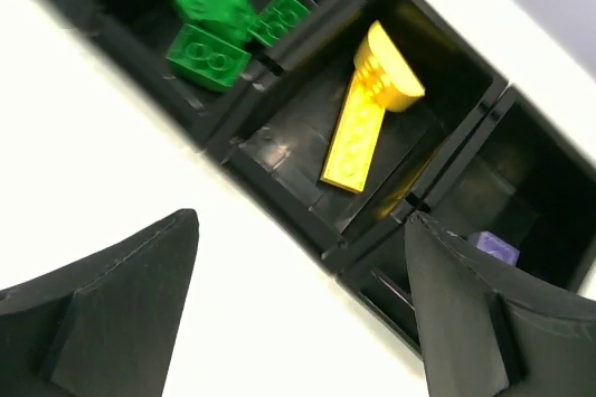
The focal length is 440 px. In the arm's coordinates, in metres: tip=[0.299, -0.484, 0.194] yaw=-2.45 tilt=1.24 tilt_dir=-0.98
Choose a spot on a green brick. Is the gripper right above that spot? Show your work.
Green brick: pixel (202, 59)
Going straight down, the gripper lands at: (235, 272)
Gap right in the picture ≈ -0.036 m
Gap up in the picture ≈ 0.138 m
Picture right, in the arm's axes = (cos(yaw), sin(yaw)) = (cos(-2.45), sin(-2.45)) = (-0.770, -0.638)
Picture up, in the arm's axes = (-sin(yaw), cos(yaw)) = (0.638, -0.770)
Move = gap right × picture right + gap up × picture up = -0.036 × (-0.770, -0.638) + 0.138 × (0.638, -0.770) = (0.116, -0.083) m
New position = tip + move = (0.299, -0.484) + (0.116, -0.083) = (0.415, -0.567) m
Length of the move = √(0.116² + (-0.083)²) = 0.143 m
Lined up (within 0.02 m)? 0.143 ≥ 0.02, so no
